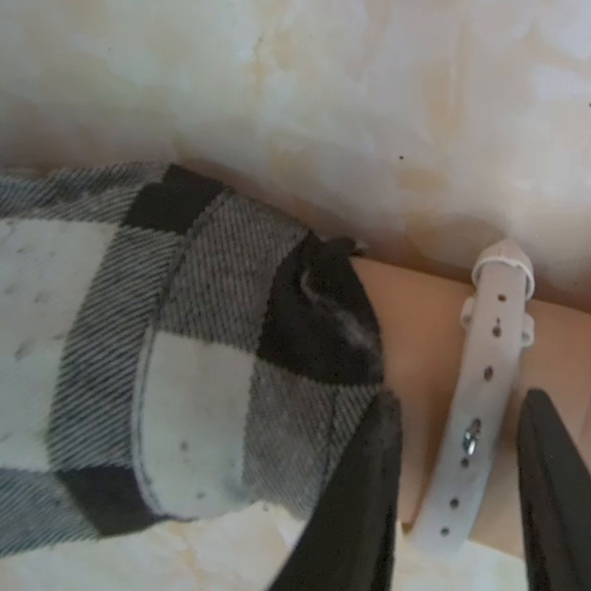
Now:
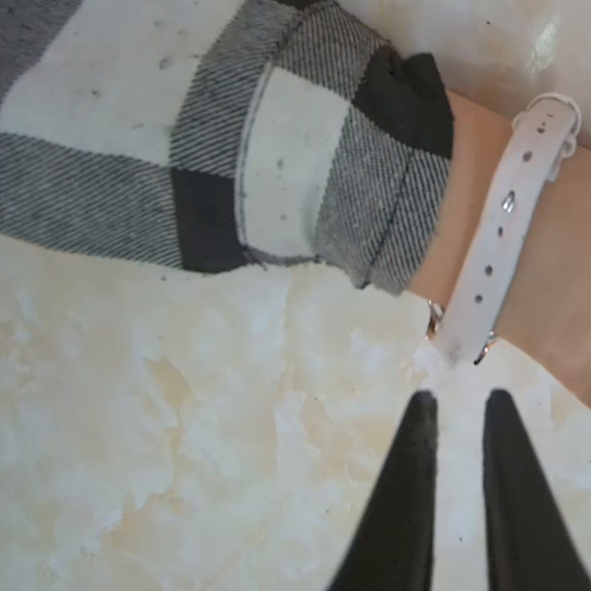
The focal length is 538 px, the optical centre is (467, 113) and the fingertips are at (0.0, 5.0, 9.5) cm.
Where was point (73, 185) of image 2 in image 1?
out of view
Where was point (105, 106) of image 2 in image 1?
out of view
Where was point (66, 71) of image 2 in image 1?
out of view
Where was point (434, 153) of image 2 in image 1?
[362, 384]
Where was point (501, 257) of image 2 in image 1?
[467, 489]
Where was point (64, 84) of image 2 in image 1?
out of view
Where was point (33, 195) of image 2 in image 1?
out of view
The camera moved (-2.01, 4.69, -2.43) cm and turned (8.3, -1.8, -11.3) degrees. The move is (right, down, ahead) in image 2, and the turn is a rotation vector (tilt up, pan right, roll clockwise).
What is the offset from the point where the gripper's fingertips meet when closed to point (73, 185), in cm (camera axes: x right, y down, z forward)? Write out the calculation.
Same point in image 1: out of view, so can't triangulate
Estimated depth ≈ 11.6 cm
Right of the camera = (x - centre x) × depth / focal length = (73 - 467) × 11.6 / 538 = -8.5 cm
Down from the camera = (y - centre y) × depth / focal length = (185 - 113) × 11.6 / 538 = 1.6 cm
Offset = (right, down, depth) - fingertips = (-8.5, 1.6, 11.6) - (0.0, 5.0, 9.5) = (-8.5, -3.4, 2.1) cm
If I closed now, would that point be between the fingertips? no
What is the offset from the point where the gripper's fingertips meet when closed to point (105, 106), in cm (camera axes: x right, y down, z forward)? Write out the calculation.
Same point in image 1: out of view, so can't triangulate
Estimated depth ≈ 11.7 cm
Right of the camera = (x - centre x) × depth / focal length = (105 - 467) × 11.7 / 538 = -7.9 cm
Down from the camera = (y - centre y) × depth / focal length = (106 - 113) × 11.7 / 538 = -0.2 cm
Offset = (right, down, depth) - fingertips = (-7.9, -0.2, 11.7) - (0.0, 5.0, 9.5) = (-7.9, -5.2, 2.2) cm
If I closed now, would that point be between the fingertips? no
